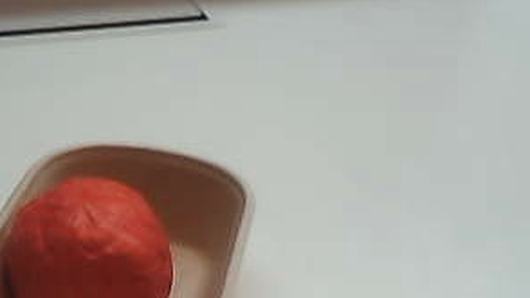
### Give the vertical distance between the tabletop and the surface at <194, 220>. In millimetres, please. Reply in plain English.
Its height is 19 millimeters.

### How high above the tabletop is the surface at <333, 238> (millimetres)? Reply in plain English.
It's 0 millimeters up.

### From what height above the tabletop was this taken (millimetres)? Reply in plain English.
It's 274 millimeters up.

